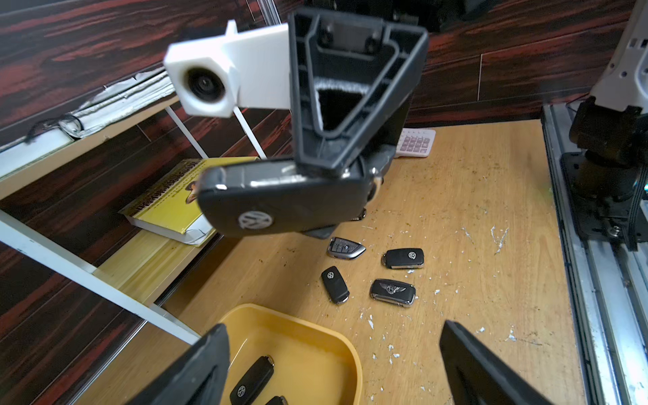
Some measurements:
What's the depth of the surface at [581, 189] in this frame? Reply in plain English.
The depth of the surface at [581, 189] is 369 mm.
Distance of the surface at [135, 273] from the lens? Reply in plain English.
The image puts the surface at [135, 273] at a depth of 342 mm.
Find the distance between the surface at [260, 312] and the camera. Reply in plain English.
Measured from the camera, the surface at [260, 312] is 358 mm away.
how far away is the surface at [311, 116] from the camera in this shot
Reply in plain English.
From the viewpoint of this photo, the surface at [311, 116] is 90 mm away.
